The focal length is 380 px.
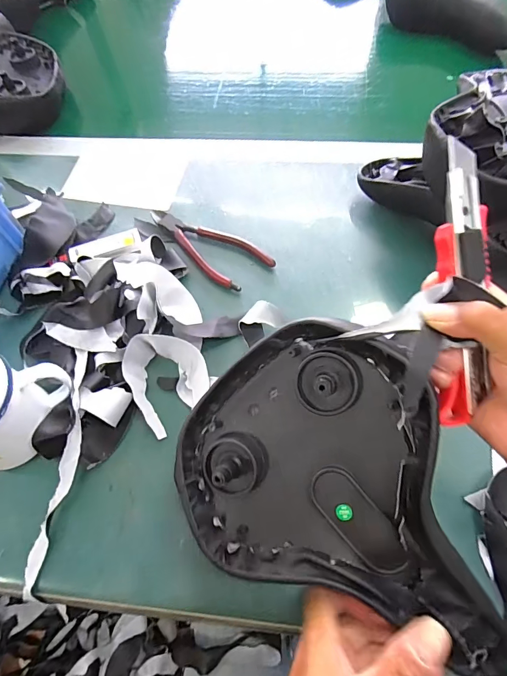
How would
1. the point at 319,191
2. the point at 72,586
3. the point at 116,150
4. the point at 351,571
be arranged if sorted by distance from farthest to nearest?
1. the point at 116,150
2. the point at 319,191
3. the point at 72,586
4. the point at 351,571

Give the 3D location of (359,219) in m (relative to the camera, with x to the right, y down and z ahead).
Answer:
(0.125, -0.140, 0.447)

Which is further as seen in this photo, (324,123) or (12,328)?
(324,123)

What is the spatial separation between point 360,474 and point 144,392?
0.205m

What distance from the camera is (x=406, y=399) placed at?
0.219 metres

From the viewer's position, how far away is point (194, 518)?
10.45 inches

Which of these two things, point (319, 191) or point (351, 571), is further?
point (319, 191)

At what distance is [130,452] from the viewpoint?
333 mm

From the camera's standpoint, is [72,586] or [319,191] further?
[319,191]

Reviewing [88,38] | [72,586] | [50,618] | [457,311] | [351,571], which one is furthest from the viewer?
[88,38]

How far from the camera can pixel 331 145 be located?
51.6 centimetres

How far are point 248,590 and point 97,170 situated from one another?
1.708ft

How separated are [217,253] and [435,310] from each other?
27.2cm

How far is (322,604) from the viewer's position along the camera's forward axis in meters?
0.247

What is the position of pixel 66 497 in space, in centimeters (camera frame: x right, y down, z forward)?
(-15.5, 13.3, 31.6)

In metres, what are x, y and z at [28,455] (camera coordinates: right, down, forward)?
(-0.191, 0.099, 0.323)

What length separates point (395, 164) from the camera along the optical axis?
1.412ft

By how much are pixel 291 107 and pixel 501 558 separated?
606 millimetres

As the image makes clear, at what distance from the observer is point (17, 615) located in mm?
580

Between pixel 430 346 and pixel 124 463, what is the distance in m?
0.262

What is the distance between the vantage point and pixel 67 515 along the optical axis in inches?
12.26

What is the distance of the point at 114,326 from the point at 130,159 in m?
0.283

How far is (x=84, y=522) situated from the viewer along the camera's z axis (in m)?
0.309
